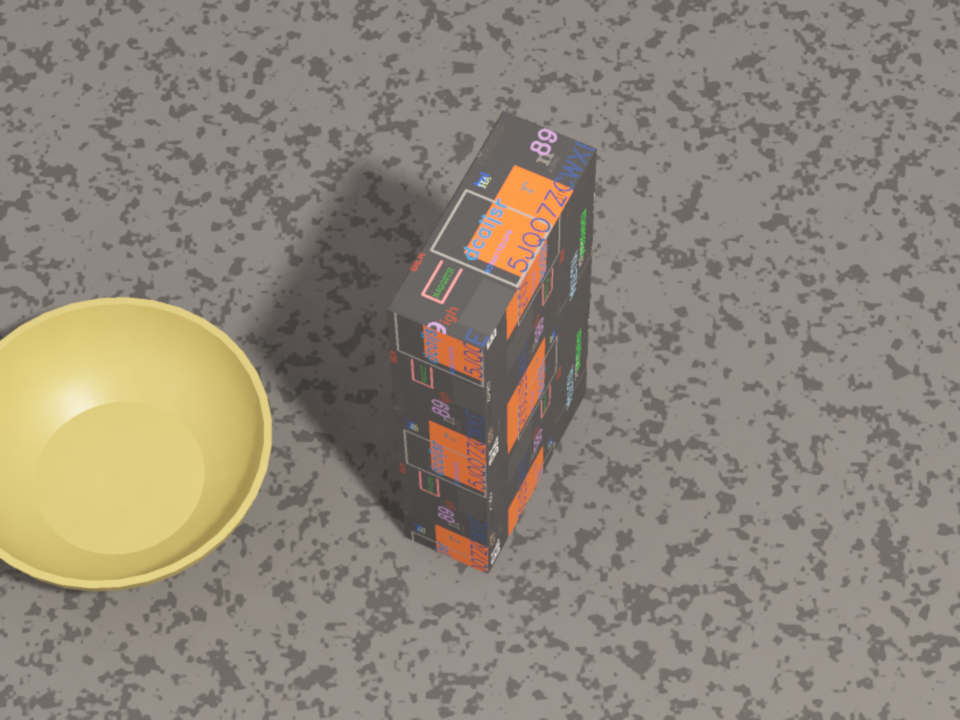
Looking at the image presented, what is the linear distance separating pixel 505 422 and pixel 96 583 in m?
0.17

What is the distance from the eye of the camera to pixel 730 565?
3.545 ft

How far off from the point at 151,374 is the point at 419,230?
12.9 cm

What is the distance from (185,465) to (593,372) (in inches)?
6.59

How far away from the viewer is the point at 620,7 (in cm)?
120.9

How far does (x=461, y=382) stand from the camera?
95.0 centimetres

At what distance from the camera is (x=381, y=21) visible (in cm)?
120.7

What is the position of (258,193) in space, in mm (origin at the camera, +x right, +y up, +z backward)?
(-93, 70, -1165)

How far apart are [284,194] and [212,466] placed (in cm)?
13.2

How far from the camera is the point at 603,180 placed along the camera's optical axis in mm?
1166

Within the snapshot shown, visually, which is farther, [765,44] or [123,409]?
[765,44]

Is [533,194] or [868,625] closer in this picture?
[533,194]

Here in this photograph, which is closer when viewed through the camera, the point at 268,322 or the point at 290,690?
the point at 290,690

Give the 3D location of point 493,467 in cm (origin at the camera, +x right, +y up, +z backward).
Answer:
(0.5, -3.9, -101.0)

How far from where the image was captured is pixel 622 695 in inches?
41.54

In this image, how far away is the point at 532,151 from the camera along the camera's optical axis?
959mm

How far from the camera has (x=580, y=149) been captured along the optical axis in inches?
37.78
